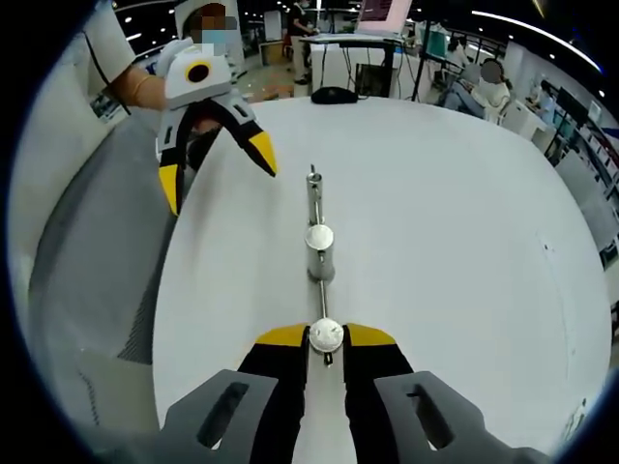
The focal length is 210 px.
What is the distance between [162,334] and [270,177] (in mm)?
237

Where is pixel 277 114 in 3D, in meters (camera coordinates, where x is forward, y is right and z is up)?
(0.377, -0.091, 0.259)

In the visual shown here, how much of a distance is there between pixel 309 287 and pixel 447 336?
141 millimetres

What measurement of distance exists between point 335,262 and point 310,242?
6.9 centimetres

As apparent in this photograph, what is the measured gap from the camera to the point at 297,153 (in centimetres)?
29.1

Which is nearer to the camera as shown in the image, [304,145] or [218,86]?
[218,86]

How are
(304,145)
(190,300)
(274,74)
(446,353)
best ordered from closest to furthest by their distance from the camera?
(446,353)
(190,300)
(304,145)
(274,74)

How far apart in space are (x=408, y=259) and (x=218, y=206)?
233 mm

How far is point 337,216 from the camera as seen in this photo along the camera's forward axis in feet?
0.736

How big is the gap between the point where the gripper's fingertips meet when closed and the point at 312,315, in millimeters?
44

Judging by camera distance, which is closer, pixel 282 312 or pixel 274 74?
pixel 282 312

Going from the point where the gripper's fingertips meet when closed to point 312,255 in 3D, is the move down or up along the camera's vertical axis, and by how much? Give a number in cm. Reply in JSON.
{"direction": "up", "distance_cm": 4.8}

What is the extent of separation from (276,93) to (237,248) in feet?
10.121

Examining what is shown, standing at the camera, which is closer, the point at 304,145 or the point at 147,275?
the point at 147,275

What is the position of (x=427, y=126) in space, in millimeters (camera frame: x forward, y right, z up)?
(358, 235, 240)

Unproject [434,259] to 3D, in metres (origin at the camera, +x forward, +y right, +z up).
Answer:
(0.193, 0.122, -0.025)

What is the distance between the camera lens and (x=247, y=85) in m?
2.841

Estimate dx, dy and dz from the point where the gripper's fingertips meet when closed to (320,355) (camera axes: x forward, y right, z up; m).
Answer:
(0.023, -0.003, -0.037)

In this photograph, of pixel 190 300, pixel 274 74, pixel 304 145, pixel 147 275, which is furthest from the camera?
pixel 274 74

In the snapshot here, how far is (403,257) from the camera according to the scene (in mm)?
195

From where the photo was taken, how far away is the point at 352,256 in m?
0.197

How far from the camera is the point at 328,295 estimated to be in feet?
0.581

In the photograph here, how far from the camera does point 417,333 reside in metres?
0.154

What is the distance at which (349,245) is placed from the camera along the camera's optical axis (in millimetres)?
205

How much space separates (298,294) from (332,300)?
3.1cm

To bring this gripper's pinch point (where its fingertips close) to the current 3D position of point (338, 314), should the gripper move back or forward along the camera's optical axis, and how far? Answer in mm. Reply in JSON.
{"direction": "forward", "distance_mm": 42}

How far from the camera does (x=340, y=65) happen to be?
1.429m
